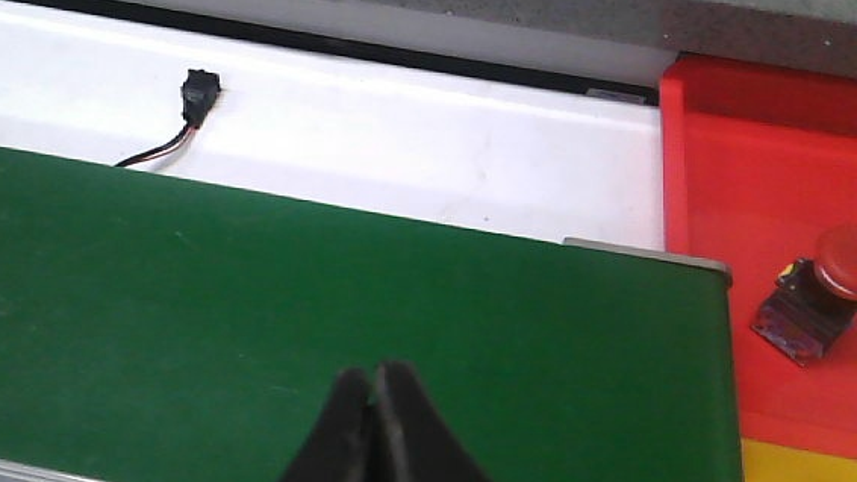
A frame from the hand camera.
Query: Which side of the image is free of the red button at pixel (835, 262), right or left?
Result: Left.
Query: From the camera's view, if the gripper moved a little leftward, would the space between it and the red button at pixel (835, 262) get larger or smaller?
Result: Larger.
